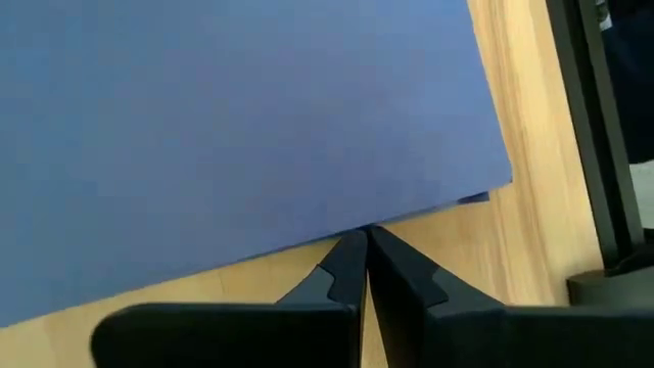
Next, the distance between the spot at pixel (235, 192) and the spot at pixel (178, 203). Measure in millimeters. 18 mm
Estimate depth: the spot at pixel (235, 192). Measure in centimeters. 10.7 cm
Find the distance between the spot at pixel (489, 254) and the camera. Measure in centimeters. 12.6 cm
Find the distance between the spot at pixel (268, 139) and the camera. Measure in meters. 0.108 m
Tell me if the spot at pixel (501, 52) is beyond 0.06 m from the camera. yes
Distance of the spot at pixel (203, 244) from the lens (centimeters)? 10.5 cm
